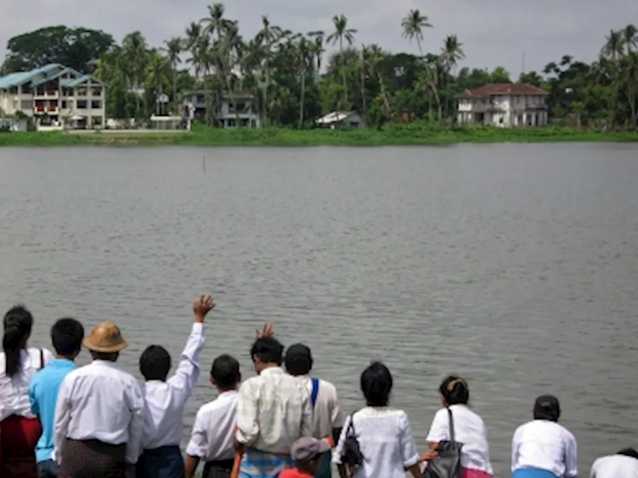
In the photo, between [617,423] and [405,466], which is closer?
[405,466]

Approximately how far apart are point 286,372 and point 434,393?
743 cm

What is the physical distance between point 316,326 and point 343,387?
4.39 m

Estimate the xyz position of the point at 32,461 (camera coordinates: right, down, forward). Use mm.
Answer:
(-1764, 1374, 7161)

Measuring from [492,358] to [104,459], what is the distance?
10400mm

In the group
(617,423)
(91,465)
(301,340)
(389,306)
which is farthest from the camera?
(389,306)

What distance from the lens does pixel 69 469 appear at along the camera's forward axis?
6463 mm

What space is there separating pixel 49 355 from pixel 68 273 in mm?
18109

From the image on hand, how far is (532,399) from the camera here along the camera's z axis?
13887 millimetres

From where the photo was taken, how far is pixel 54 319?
19.4 metres

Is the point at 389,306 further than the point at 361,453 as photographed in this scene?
Yes

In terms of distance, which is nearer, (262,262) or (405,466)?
(405,466)

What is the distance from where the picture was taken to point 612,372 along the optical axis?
15.6m

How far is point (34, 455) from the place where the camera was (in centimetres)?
715

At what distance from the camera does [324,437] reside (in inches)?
262

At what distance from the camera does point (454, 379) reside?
23.3 ft

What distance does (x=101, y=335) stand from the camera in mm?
6463

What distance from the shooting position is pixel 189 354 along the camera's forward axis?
6.93m

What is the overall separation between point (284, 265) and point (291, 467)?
2010 cm

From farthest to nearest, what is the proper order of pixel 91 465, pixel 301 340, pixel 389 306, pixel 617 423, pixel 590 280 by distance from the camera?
pixel 590 280 → pixel 389 306 → pixel 301 340 → pixel 617 423 → pixel 91 465

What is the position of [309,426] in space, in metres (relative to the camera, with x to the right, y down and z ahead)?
(-0.06, 1.07, 6.62)

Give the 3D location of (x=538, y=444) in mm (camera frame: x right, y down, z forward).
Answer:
(1333, 1250, 7057)

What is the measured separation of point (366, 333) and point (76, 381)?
11691mm
